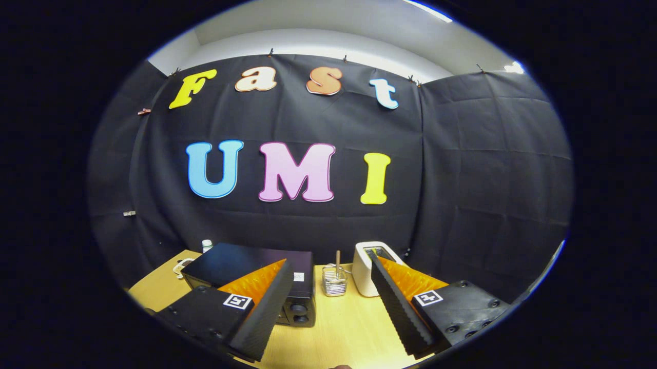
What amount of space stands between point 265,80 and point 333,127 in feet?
1.786

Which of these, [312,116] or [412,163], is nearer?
[312,116]

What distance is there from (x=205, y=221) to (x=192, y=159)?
39.1 cm

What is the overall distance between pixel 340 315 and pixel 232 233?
2.260 ft

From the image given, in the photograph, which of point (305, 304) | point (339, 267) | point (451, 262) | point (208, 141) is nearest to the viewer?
point (305, 304)

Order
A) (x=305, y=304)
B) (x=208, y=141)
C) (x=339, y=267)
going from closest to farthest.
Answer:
1. (x=305, y=304)
2. (x=339, y=267)
3. (x=208, y=141)

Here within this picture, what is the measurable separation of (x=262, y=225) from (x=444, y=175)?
1.105 metres

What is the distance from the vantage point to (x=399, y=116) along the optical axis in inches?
37.26

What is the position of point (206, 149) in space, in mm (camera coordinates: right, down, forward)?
(-659, -251, 670)

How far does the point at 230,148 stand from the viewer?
2.326 feet

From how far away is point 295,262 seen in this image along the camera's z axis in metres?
0.387

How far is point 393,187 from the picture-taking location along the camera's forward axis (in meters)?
0.962

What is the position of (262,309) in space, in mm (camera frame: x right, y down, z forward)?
(-38, 72, 61)

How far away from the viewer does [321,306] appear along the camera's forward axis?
1.288ft

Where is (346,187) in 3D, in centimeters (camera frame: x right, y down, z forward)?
(6.9, -2.4, 88.0)

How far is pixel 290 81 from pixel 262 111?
0.907 ft

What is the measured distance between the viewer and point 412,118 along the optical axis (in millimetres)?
982

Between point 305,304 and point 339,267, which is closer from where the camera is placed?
point 305,304

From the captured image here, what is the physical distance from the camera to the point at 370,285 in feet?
1.444

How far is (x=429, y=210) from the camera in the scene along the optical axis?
956 mm

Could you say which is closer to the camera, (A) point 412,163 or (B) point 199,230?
(B) point 199,230

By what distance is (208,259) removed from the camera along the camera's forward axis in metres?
0.317

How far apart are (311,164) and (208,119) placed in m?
0.670
